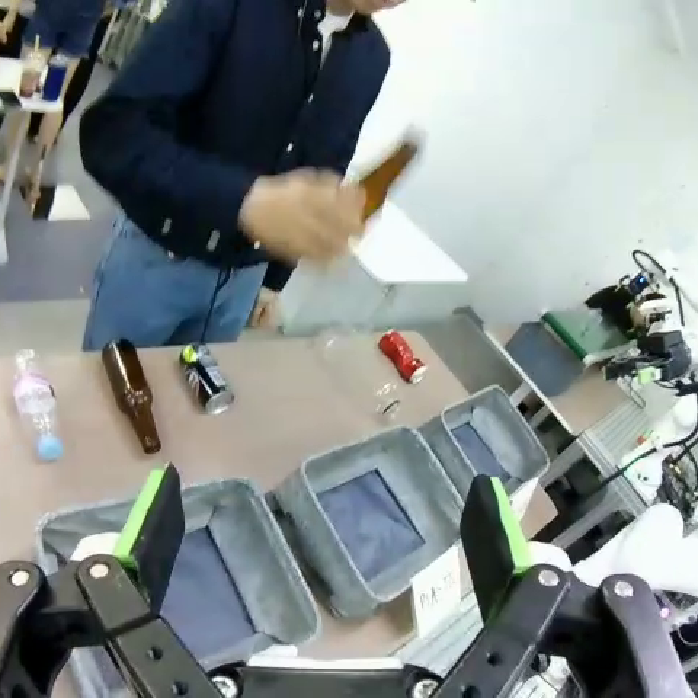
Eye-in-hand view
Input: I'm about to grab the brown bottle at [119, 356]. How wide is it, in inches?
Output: approx. 1.8 inches
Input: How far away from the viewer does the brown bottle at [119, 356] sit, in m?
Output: approx. 0.670 metres
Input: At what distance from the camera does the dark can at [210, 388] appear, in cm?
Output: approx. 70.0 centimetres
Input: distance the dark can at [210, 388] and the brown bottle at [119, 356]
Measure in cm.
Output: approx. 12.8 centimetres
